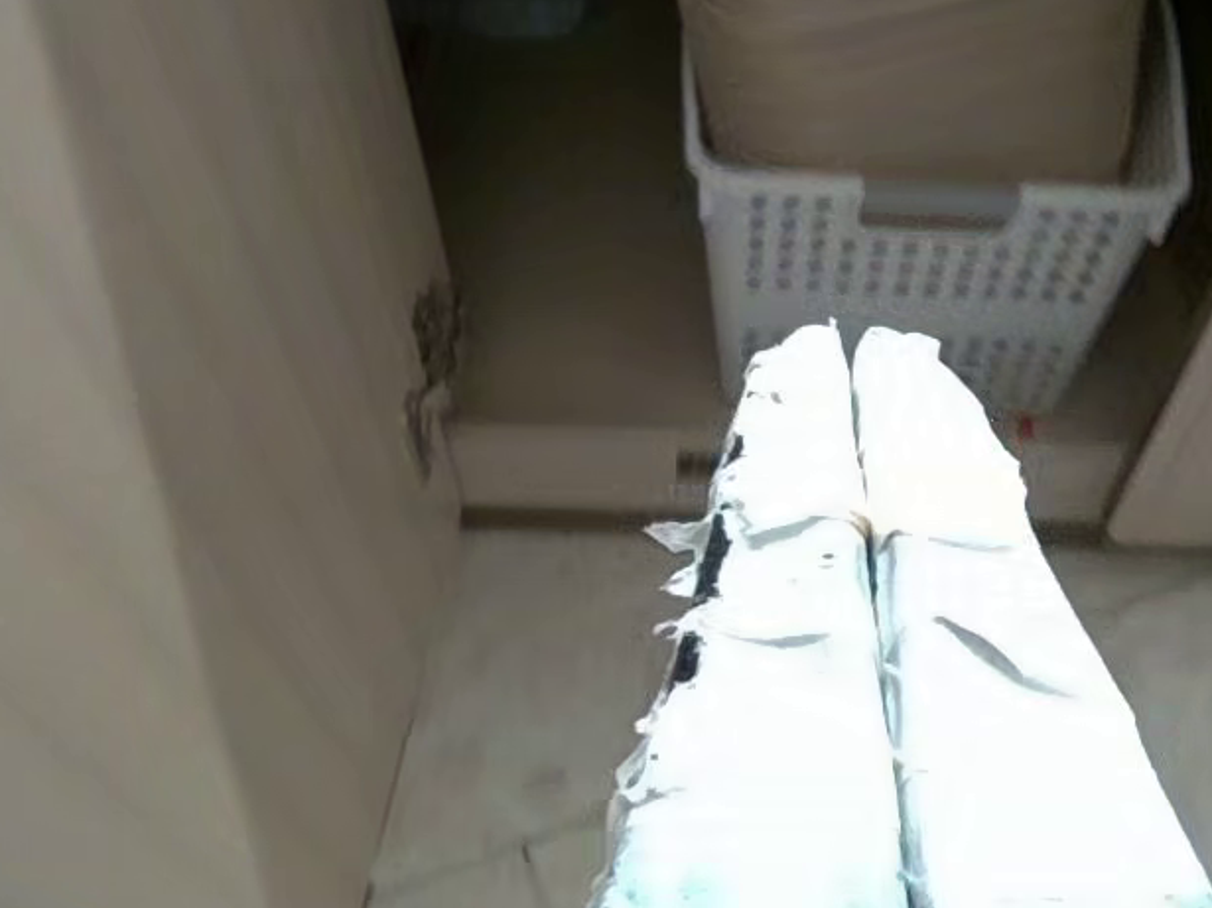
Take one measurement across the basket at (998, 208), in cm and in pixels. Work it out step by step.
True size: about 25.2 cm
Edges: (708, 255), (1189, 178)
Size in pixels = sqrt((1189 - 708)^2 + (255 - 178)^2) = 487 px
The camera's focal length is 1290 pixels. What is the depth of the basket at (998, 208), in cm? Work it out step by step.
Depth = focal length * true size / size in pixels = 1290 * 25.2 / 487 = 66.8 cm
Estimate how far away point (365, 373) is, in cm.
59.6
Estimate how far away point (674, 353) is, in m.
0.831
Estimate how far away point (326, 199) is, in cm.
53.1
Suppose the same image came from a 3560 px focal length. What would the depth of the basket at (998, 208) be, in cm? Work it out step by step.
Depth = focal length * true size / size in pixels = 3560 * 25.2 / 487 = 184.2 cm
